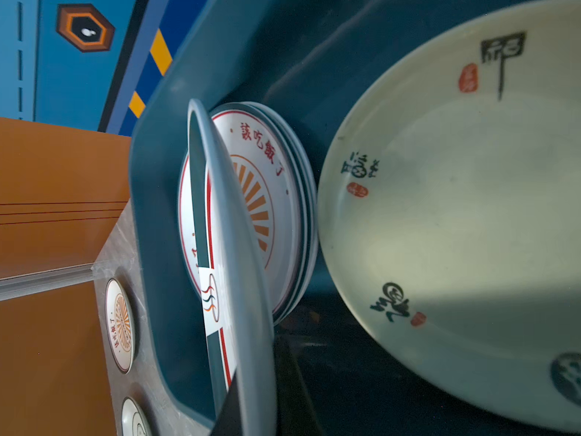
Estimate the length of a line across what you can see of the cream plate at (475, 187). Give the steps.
Actual size: about 15.1 cm
Edges: (473, 20), (473, 403)
Size in the image = 403 - 20 = 383 px
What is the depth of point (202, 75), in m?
0.198
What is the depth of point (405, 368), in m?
0.142
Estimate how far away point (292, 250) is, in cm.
16.2
